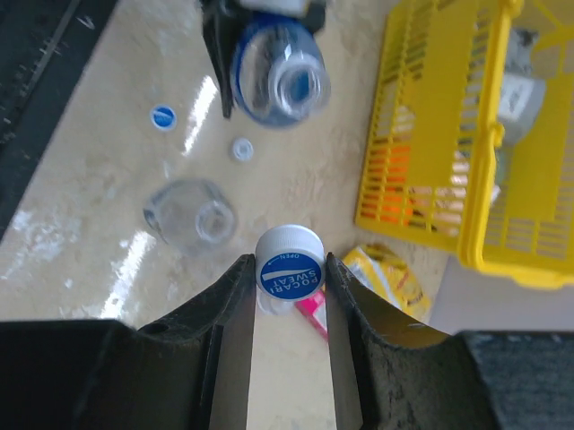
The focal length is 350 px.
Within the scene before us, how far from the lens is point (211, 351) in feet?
0.229

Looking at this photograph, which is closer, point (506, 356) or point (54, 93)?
point (506, 356)

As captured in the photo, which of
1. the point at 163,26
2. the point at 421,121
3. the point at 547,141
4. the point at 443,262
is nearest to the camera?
the point at 163,26

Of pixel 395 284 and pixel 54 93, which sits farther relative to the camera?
pixel 395 284

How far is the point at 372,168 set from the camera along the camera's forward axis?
0.566 m

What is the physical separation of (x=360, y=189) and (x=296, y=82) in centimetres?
40.3

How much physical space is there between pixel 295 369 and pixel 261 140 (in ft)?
1.168

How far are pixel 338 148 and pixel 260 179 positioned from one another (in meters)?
0.149

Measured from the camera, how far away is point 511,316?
611 mm

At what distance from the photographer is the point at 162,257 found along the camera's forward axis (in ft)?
1.440

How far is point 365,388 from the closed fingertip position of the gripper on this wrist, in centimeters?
8.3

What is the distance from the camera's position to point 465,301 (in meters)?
0.682

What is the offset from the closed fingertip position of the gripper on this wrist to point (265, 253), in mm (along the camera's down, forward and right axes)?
(-5, -9, -10)

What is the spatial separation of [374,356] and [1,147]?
43.4 cm

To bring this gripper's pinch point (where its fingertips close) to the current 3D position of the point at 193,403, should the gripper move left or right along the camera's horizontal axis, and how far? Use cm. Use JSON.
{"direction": "left", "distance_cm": 1.7}

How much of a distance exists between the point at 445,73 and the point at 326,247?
0.299 metres

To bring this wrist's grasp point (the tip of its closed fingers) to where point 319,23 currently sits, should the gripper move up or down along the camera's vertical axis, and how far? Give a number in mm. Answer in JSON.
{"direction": "up", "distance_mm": 154}

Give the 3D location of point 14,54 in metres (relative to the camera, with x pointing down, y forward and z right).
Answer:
(-0.166, 0.349, -0.279)

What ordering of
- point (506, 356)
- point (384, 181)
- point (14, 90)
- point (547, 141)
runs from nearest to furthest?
point (506, 356) < point (14, 90) < point (384, 181) < point (547, 141)

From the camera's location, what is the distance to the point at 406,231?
1.565 feet

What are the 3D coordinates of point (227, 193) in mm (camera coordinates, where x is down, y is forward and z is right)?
(-37, 477, -90)

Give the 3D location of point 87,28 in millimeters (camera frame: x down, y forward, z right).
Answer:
(-212, 383, -227)

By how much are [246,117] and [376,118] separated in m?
0.223

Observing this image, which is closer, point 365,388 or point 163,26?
point 365,388

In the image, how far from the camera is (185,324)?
76 millimetres

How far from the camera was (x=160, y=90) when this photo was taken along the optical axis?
0.424 metres

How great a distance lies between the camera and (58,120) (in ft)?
1.230
